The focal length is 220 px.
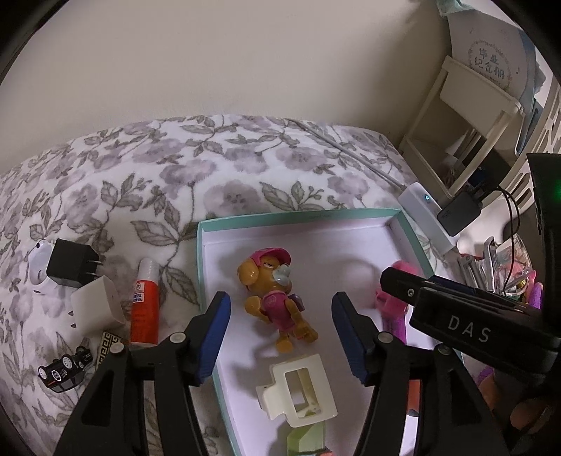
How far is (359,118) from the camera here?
40.5 cm

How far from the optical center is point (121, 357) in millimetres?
56

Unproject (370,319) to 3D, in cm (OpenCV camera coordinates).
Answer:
(4.1, 3.5, 8.7)

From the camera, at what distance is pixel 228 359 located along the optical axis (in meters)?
0.145

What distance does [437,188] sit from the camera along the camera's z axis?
1.229 ft

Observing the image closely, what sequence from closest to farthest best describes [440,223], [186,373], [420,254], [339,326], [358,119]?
1. [186,373]
2. [339,326]
3. [420,254]
4. [440,223]
5. [358,119]

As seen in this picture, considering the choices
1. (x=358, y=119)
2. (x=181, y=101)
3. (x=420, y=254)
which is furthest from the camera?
(x=358, y=119)

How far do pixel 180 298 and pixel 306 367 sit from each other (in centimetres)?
11.5

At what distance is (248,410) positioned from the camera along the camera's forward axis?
12.5cm

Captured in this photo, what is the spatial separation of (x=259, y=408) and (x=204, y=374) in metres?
0.098

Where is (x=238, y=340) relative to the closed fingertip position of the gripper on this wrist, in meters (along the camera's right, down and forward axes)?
(-0.032, 0.043, 0.024)

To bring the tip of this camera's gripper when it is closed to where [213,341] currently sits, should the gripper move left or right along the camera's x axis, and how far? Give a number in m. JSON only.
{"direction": "left", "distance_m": 0.029}

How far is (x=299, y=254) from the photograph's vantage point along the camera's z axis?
207 mm

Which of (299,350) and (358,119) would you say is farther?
(358,119)

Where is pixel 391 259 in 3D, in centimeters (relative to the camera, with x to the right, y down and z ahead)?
(13.0, 2.2, 22.6)

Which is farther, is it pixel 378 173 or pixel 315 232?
pixel 378 173

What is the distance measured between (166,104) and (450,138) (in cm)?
76.4

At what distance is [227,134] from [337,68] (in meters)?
0.251

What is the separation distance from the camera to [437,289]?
3.08 inches

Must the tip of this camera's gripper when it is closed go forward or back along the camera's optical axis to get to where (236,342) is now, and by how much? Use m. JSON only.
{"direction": "forward", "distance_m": 0.023}

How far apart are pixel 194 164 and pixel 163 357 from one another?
0.243 metres

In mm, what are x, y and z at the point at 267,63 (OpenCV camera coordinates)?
(-20, -307, 279)

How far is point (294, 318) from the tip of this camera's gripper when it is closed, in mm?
20

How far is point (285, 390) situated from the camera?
0.120 m

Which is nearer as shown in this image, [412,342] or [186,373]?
[186,373]

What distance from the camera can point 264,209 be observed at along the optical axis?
231mm

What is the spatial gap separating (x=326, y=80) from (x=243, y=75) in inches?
6.16
